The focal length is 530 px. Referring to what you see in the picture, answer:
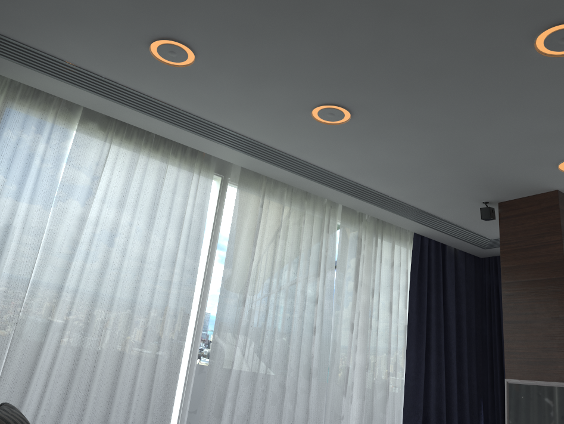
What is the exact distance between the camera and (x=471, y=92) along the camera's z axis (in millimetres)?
2823

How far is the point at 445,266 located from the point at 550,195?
179 cm

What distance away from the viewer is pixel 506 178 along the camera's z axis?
3.83 meters

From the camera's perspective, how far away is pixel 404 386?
491 centimetres

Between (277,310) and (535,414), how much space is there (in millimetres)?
1930

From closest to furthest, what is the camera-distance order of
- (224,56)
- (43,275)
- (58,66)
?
(224,56) < (58,66) < (43,275)

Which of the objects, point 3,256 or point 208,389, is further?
point 208,389

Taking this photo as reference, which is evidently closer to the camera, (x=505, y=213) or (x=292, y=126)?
(x=292, y=126)

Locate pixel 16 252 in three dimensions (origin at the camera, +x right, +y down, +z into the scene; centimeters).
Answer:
(-162, 24, 327)

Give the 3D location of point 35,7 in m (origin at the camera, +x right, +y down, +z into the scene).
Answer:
(-1.24, -1.03, 2.58)

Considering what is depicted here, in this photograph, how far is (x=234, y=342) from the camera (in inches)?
155

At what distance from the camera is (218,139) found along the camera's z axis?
12.5 ft

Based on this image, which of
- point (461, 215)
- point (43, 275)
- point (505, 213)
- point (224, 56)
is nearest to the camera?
point (224, 56)

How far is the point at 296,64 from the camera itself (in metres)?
2.78

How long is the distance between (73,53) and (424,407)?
4255 millimetres

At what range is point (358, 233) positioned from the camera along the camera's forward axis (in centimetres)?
490

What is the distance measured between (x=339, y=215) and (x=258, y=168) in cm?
122

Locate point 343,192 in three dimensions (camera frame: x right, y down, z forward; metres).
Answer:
(0.53, -0.17, 4.50)

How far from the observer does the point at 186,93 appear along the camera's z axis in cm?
323

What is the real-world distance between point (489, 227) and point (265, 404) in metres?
2.57

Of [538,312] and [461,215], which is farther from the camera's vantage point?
[461,215]

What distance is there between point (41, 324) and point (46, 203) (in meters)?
0.75

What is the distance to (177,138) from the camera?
388cm
